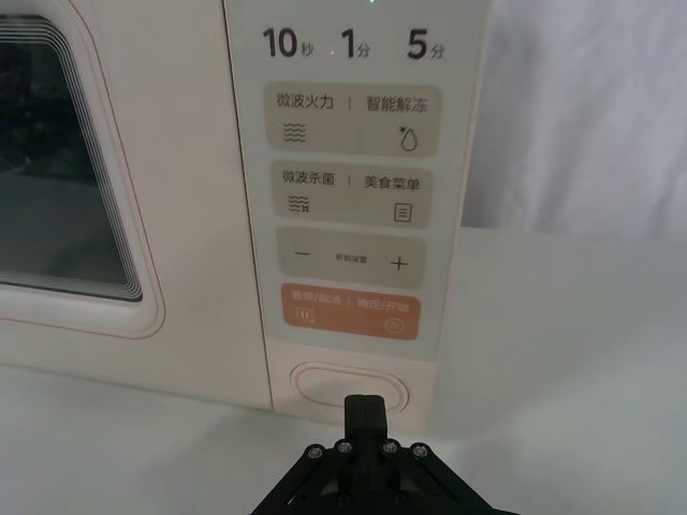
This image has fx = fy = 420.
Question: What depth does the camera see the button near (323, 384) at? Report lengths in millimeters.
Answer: Maybe 207 mm.

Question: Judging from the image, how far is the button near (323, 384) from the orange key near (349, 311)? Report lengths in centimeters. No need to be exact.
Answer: Roughly 5 cm in a straight line.

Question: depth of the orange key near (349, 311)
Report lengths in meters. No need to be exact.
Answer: The orange key near (349, 311) sits about 0.18 m away.

